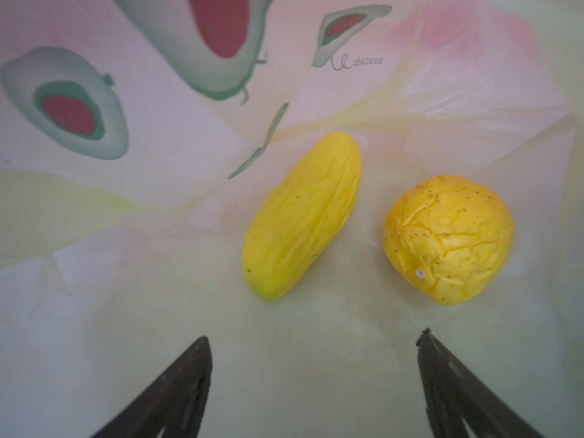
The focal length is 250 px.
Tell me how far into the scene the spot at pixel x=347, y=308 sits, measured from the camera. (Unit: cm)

~16.9 centimeters.

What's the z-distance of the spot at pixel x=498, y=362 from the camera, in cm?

~14.6 centimeters.

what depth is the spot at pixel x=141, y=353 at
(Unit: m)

~0.172 meters.

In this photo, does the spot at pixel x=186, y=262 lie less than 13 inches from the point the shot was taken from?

Yes.

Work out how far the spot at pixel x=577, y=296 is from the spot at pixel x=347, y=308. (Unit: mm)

~161 millimeters.

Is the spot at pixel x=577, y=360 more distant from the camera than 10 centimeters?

Yes.

